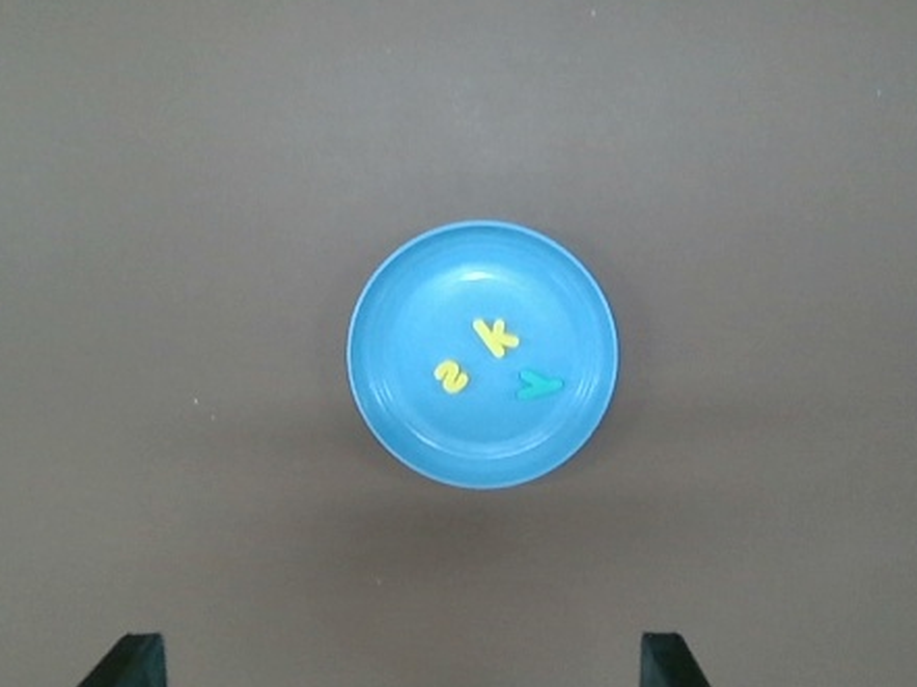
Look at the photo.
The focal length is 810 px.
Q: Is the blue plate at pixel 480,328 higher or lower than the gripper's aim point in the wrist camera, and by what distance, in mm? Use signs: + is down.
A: -37
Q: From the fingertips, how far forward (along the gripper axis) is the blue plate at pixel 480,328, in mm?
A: 443
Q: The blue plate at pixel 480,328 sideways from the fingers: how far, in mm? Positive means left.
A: -27
